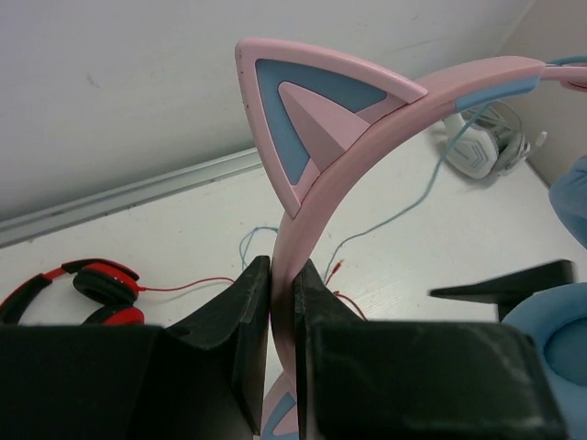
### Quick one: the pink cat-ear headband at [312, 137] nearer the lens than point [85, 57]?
yep

